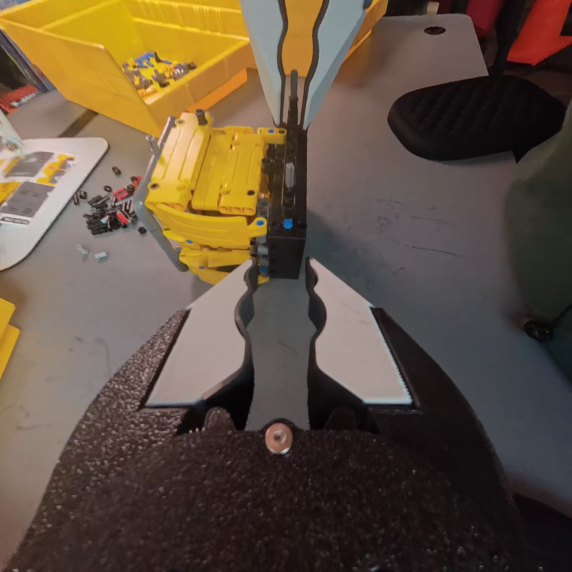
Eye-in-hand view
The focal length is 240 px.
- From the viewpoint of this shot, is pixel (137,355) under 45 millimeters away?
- no
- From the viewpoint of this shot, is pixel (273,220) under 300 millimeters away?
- yes
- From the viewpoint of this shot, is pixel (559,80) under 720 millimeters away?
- no
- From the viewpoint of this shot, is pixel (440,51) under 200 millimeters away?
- no
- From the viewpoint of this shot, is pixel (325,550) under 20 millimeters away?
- no
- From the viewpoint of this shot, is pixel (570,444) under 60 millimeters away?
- no
